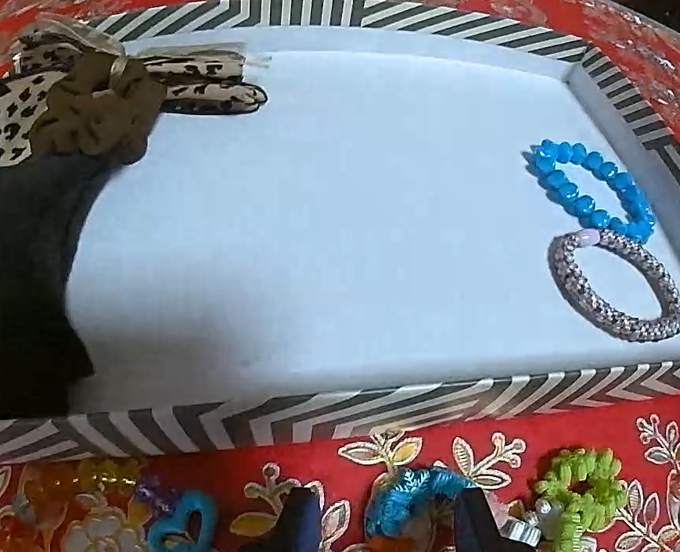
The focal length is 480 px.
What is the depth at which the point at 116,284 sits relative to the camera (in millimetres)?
156

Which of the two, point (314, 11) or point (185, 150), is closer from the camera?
point (185, 150)

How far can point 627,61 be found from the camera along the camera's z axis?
35.0cm

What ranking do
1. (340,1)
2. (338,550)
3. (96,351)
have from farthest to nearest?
(340,1) > (96,351) > (338,550)

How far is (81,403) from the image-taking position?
12.9 centimetres

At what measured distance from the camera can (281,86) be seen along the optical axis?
9.15 inches

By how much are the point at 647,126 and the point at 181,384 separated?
25.5cm

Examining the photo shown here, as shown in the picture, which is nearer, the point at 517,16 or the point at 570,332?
the point at 570,332

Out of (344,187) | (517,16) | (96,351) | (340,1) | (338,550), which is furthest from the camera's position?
(517,16)

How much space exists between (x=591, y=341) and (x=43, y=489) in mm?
191

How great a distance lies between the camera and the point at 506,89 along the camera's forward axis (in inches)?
10.14

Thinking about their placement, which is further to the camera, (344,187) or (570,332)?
(344,187)

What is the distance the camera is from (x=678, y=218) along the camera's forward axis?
19.7 cm

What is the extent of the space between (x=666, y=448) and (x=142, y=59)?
277mm

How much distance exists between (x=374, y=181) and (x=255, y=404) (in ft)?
0.397

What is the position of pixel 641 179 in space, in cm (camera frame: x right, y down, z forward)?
(15.8, -6.1, 22.1)

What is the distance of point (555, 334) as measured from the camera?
0.158 m

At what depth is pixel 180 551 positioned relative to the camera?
4.20 inches

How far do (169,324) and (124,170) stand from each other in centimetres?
8.3

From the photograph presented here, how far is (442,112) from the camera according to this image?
23.1 centimetres

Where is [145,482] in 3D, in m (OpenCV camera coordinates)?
(-0.056, 0.054, 0.118)

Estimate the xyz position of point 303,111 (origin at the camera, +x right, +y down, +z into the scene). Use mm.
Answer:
(-18, -79, 220)

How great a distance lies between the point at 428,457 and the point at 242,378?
60 millimetres
